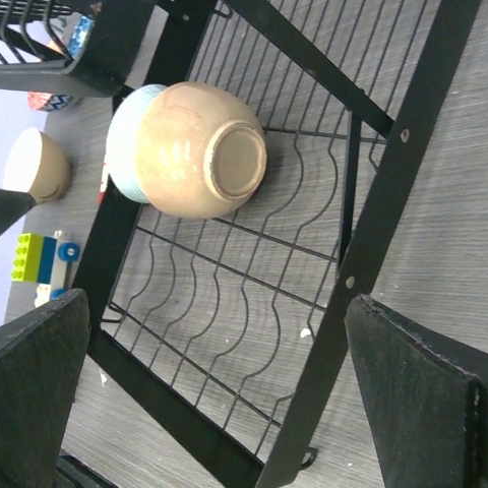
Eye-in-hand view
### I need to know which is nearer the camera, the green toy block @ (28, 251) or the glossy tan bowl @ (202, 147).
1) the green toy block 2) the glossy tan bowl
2)

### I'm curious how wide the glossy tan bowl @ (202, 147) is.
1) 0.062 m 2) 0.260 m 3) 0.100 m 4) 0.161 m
3)

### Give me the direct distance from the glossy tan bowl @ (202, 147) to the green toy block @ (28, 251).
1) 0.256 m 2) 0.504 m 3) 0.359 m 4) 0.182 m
3)

